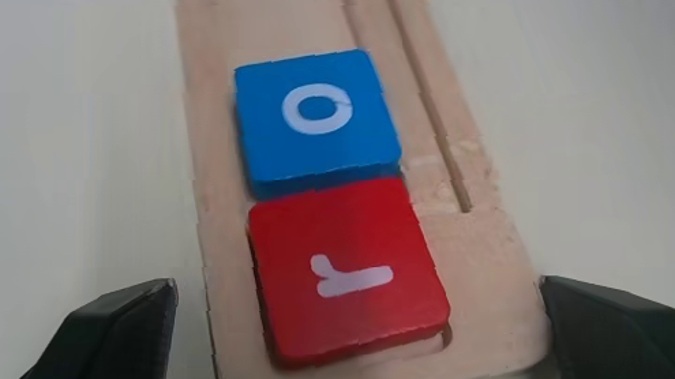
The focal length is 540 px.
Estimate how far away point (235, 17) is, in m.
0.133
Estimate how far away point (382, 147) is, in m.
0.097
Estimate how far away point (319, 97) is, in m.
0.104
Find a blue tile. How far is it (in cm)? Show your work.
Location: (317, 126)
Endpoints: (242, 134), (386, 107)
Size in the image = √((386 - 242)² + (134 - 107)²) = 147 px
True size ≈ 2.7 cm
Distance = focal length · true size / size in the image = 540 · 2.7 / 147 = 9.9 cm
